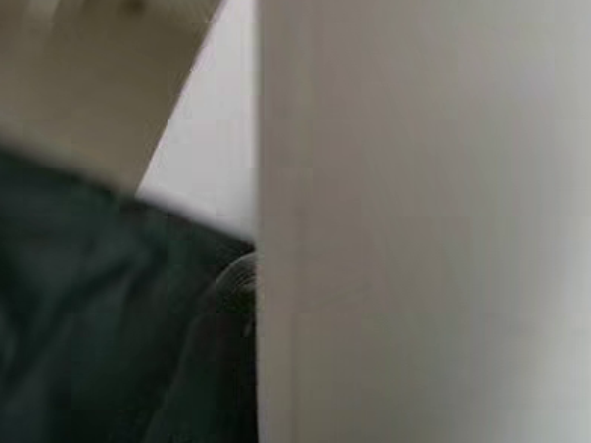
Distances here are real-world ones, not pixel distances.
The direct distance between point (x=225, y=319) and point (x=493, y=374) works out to 30 millimeters.
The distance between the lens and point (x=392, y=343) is 63 millimeters.
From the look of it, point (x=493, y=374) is 61 millimeters from the camera.
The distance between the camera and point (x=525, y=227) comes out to 58 millimeters.
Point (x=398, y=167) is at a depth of 60 millimeters.
